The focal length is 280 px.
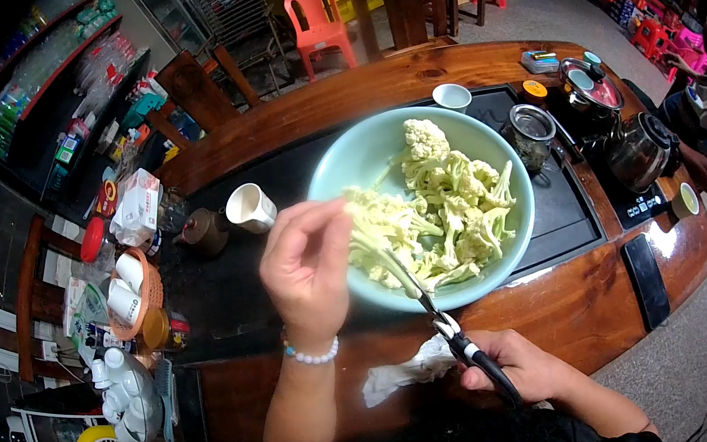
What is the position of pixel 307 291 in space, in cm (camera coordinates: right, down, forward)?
(-3.6, 5.4, 20.8)

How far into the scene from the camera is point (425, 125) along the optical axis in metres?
0.397

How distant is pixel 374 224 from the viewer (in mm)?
383

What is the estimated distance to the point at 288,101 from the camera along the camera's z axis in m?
0.645

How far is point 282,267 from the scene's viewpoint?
8.05 inches

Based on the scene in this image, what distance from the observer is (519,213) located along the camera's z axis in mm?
320

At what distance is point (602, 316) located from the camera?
0.281 m

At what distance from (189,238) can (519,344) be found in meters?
0.549

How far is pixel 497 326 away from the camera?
325 millimetres

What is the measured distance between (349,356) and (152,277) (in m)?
0.465

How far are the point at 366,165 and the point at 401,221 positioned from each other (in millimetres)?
134

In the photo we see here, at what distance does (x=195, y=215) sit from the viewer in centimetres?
47.4

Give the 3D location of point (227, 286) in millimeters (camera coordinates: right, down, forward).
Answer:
(-250, 121, 492)

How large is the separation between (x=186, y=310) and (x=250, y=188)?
0.301 metres

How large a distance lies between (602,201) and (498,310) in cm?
30.8

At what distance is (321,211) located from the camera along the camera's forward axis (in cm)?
21.8

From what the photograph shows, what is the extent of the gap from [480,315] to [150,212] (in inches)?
25.18

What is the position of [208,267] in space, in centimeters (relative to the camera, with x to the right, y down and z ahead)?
(-31.1, 9.1, 52.3)
